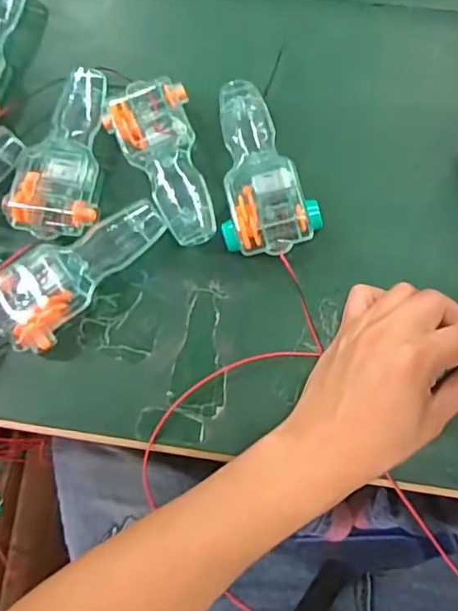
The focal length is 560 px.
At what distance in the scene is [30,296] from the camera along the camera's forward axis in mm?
383

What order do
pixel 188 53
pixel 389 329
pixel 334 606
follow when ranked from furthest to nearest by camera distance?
pixel 334 606 → pixel 188 53 → pixel 389 329

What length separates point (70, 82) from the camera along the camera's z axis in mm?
415

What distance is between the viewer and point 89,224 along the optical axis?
39.7 cm

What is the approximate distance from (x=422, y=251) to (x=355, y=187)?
2.60 inches

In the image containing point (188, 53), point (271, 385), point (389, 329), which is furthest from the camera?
point (188, 53)

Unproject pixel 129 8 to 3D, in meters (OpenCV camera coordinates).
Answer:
(-0.074, -0.241, 0.445)

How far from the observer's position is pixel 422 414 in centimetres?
30.0

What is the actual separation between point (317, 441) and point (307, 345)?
7.8 cm

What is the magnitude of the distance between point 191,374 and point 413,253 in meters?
0.172

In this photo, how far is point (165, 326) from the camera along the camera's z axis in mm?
390

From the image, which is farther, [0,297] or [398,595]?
[398,595]

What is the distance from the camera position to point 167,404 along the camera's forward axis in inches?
14.92

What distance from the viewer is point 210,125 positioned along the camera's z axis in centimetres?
40.5

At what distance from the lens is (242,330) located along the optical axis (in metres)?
0.381

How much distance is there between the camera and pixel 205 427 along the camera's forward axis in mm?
371

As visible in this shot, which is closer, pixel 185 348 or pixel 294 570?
pixel 185 348

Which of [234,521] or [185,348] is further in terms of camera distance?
[185,348]

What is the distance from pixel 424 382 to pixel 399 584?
302mm

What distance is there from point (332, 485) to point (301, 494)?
1.7cm

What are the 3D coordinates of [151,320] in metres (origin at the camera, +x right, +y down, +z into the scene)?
(-0.047, 0.007, 0.392)

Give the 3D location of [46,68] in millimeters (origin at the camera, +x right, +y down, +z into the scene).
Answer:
(-134, -186, 444)

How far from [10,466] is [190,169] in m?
0.615
